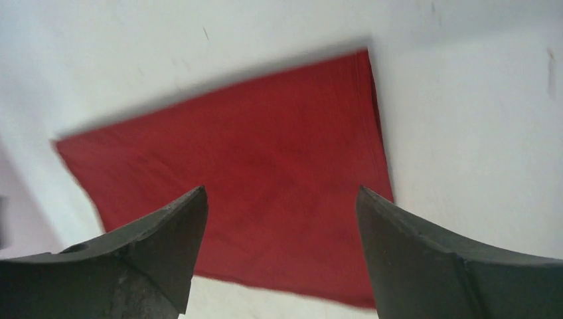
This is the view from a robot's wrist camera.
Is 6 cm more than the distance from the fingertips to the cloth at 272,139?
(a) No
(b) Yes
(a)
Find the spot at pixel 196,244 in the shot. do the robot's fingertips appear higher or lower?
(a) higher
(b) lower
(a)
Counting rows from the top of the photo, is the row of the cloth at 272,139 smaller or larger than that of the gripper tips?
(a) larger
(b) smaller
(b)
